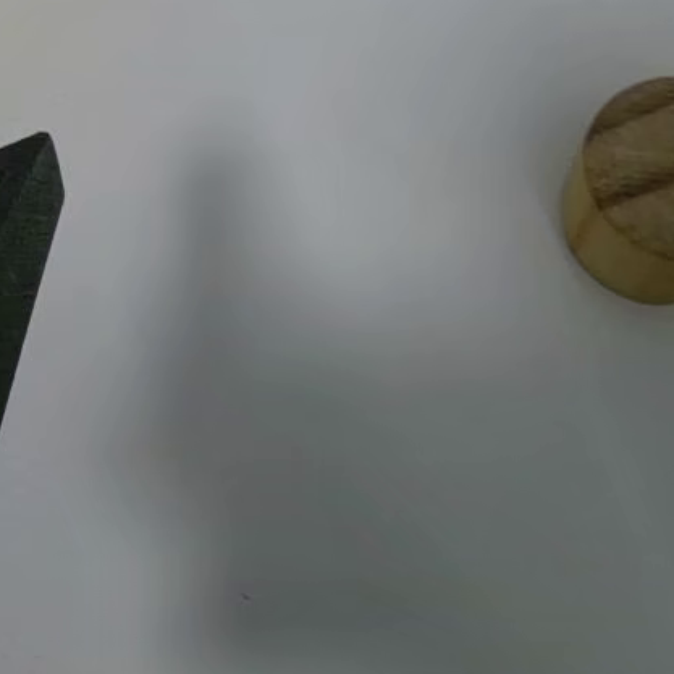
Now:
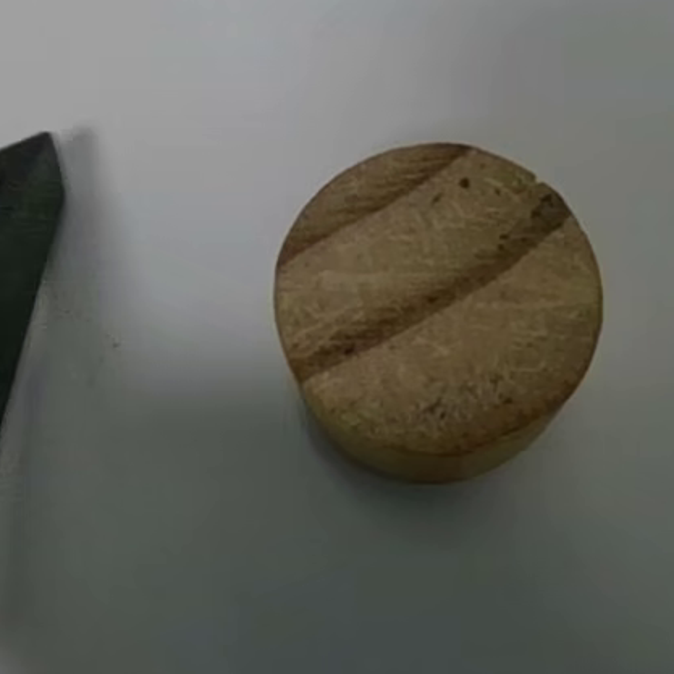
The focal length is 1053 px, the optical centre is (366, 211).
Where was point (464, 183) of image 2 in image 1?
out of view
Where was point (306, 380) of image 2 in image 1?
[604, 210]
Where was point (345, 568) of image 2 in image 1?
[578, 356]
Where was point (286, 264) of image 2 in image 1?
[592, 139]
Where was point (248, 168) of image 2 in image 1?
[522, 96]
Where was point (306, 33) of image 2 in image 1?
[564, 11]
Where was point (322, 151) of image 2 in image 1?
[573, 91]
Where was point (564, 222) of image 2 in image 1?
out of view
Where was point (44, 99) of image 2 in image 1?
[382, 34]
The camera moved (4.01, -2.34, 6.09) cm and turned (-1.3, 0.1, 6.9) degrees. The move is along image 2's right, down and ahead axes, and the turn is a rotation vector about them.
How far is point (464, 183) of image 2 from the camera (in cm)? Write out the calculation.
In image 1: out of view, so can't triangulate
Depth ≈ 9.8 cm
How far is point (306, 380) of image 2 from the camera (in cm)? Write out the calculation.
In image 1: (604, 210)
Lens distortion: small
With the camera's turn undone = (604, 210) rotated by (1.3, -0.1, -6.9) degrees = (599, 158)
Shift in x = 599 - 306 = 293 px
Pixels from centre = 599 - 366 = 233 px
Depth = (focal length × move right - pixels from centre × move ahead) / shift = (1053 × 4.01 - 233 × 6.09) / 293 = (4222.53 - 1418.97) / 293 = 2803.56 / 293 = 9.6 cm
